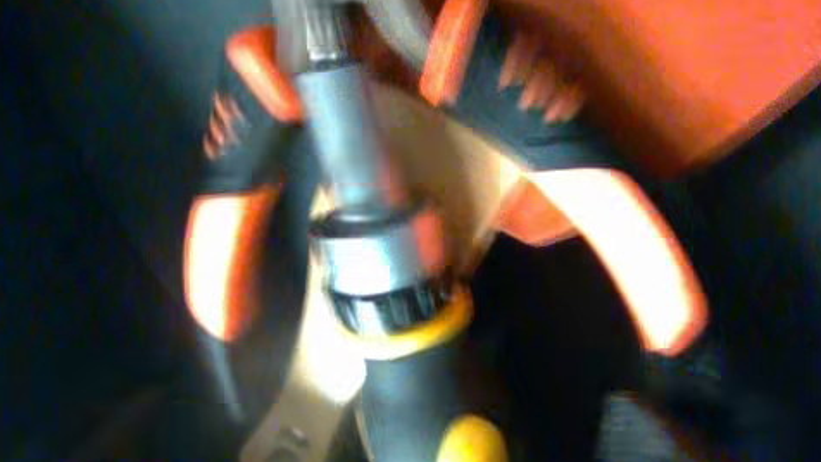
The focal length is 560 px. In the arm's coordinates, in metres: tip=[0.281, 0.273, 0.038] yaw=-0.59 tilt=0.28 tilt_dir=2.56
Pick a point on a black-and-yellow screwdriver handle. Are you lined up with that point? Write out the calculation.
Black-and-yellow screwdriver handle: pixel (416, 407)
Going straight down, the gripper lands at: (395, 391)
Gap right in the picture ≈ 0.004 m
Gap up in the picture ≈ -0.003 m
Picture right, in the arm's axes = (cos(yaw), sin(yaw)) = (cos(-0.59), sin(-0.59)) = (0.831, -0.556)
Picture up, in the arm's axes = (-sin(yaw), cos(yaw)) = (0.556, 0.831)
Move = gap right · picture right + gap up · picture up = 0.004 · (0.831, -0.556) + (-0.003) · (0.556, 0.831) = (0.002, -0.005) m
Goal = tip + move = (0.281, 0.273) + (0.002, -0.005) = (0.283, 0.268) m
Length of the move = √(0.002² + (-0.005)²) = 0.005 m
Lined up (within 0.02 m)? 0.005 < 0.02, so yes
